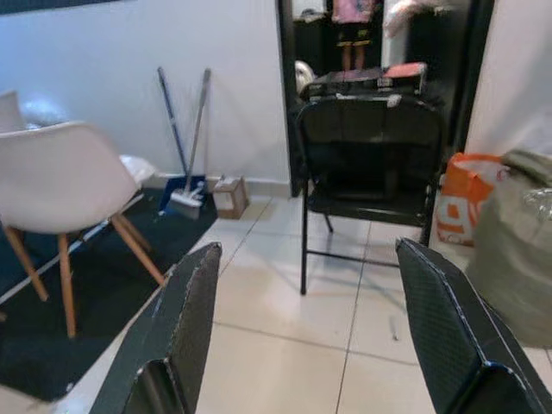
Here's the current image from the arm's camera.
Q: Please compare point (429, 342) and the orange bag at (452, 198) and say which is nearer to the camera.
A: Point (429, 342)
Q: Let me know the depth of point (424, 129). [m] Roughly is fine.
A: ~0.87 meters
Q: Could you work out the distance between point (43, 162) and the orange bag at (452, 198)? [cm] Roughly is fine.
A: ~129 centimeters
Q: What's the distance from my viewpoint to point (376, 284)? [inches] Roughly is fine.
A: ~47 inches
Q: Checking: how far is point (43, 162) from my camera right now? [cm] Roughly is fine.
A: ~90 centimeters
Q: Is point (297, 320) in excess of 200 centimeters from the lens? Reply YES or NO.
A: NO
